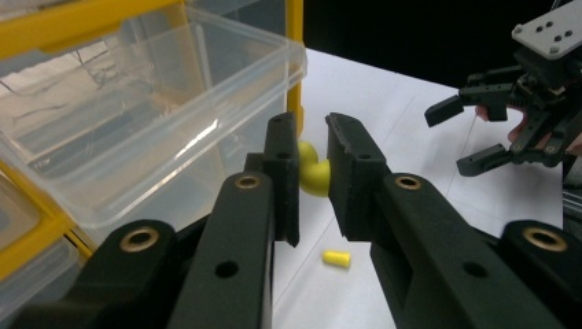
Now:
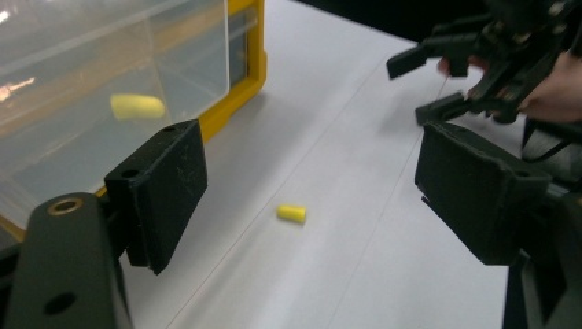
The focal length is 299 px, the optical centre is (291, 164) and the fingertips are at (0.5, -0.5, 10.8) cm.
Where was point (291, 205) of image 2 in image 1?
[336, 250]
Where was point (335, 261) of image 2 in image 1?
[382, 305]
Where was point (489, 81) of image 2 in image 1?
[529, 132]
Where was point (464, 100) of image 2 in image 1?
[506, 151]
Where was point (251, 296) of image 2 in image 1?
out of view
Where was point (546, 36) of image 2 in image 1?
[579, 90]
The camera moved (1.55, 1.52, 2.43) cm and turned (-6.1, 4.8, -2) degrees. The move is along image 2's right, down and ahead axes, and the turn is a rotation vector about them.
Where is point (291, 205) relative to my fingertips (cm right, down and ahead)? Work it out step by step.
Same point in image 1: (336, 250)
Lens distortion: small
With the camera's turn undone = (336, 250) rotated by (6.1, -4.8, 2) degrees = (307, 217)
Disparity in x = 307 − 291 = 16 px
Pixels from centre = 307 − 291 = 16 px
Depth = (focal length × move right − pixels from centre × move ahead) / disparity = (299 × 1.55 − 16 × 2.43) / 16 = (463.45 − 38.88) / 16 = 424.57 / 16 = 26.5 cm
Right of the camera = (x − centre x) × depth / focal length = (291 − 291) × 26.5 / 299 = 0.0 cm
Down from the camera = (y − centre y) × depth / focal length = (205 − 164) × 26.5 / 299 = 3.6 cm
From the fingertips = (right, down, depth) − fingertips = (0.0, 3.6, 26.5) − (0.5, -0.5, 10.8) = (-0.5, 4.1, 15.7) cm
Would the fingertips close on that exact spot? no
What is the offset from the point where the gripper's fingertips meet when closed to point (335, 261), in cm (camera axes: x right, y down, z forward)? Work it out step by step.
Same point in image 1: (382, 305)
Lens distortion: small
With the camera's turn undone = (382, 305) rotated by (6.1, -4.8, 2) degrees = (348, 268)
Disparity in x = 348 − 335 = 13 px
Pixels from centre = 348 − 291 = 57 px
Depth = (focal length × move right − pixels from centre × move ahead) / disparity = (299 × 1.55 − 57 × 2.43) / 13 = (463.45 − 138.51) / 13 = 324.94 / 13 = 25.0 cm
Right of the camera = (x − centre x) × depth / focal length = (335 − 291) × 25.0 / 299 = 3.7 cm
Down from the camera = (y − centre y) × depth / focal length = (261 − 164) × 25.0 / 299 = 8.1 cm
From the fingertips = (right, down, depth) − fingertips = (3.7, 8.1, 25.0) − (0.5, -0.5, 10.8) = (3.2, 8.6, 14.2) cm
Would the fingertips close on that exact spot? no
